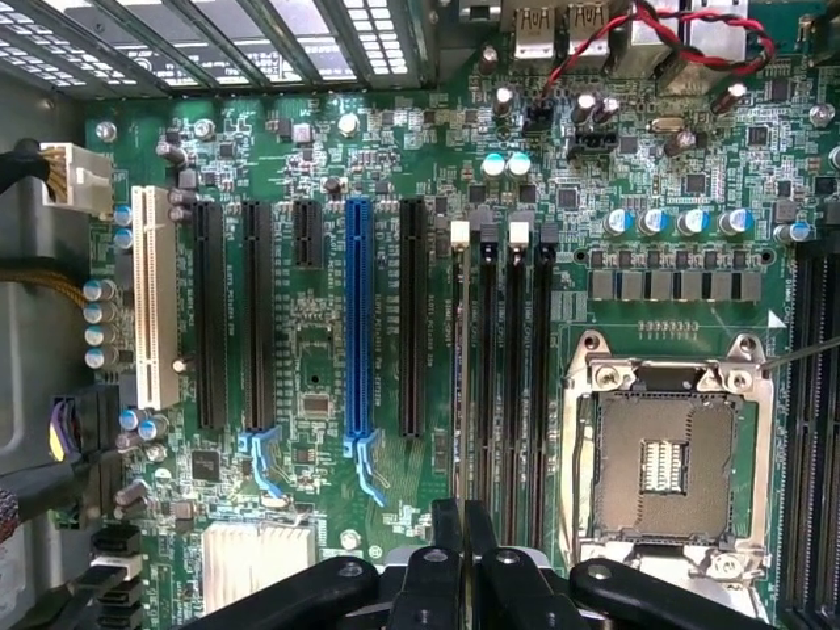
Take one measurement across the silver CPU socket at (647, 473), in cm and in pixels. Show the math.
True size ≈ 7.8 cm
Endpoints: (559, 472), (770, 476)
Size in the image = sqrt((770 - 559)^2 + (476 - 472)^2) = 211 px
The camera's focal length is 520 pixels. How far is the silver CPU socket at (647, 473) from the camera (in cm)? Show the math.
Distance from the camera = focal length * true size / size in the image = 520 * 7.8 / 211 = 19.2 cm
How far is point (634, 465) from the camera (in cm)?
19.7
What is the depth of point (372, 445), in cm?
20.4
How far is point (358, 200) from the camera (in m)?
0.193
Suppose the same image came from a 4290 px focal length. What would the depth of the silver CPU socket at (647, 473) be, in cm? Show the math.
Distance from the camera = focal length * true size / size in the image = 4290 * 7.8 / 211 = 158.6 cm
